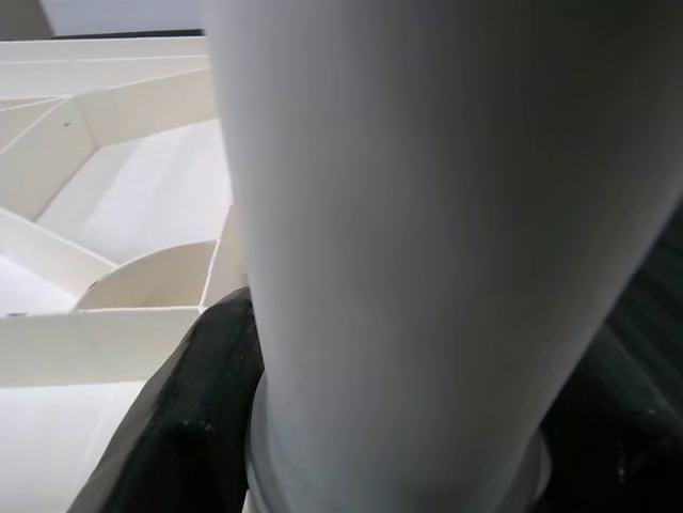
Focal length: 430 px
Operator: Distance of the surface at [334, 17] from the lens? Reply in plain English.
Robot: The surface at [334, 17] sits about 3.9 cm away.
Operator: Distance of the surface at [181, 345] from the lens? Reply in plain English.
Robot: The surface at [181, 345] sits about 6.6 cm away.
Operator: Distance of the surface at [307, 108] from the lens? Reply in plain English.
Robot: The surface at [307, 108] sits about 4.5 cm away.
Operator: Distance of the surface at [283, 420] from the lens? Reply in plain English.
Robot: The surface at [283, 420] sits about 5.9 cm away.
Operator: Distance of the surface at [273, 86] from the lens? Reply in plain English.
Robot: The surface at [273, 86] sits about 4.6 cm away.
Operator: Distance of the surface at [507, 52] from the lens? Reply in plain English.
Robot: The surface at [507, 52] sits about 3.7 cm away.
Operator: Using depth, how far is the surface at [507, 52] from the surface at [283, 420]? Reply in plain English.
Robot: Straight line: 5.1 cm.
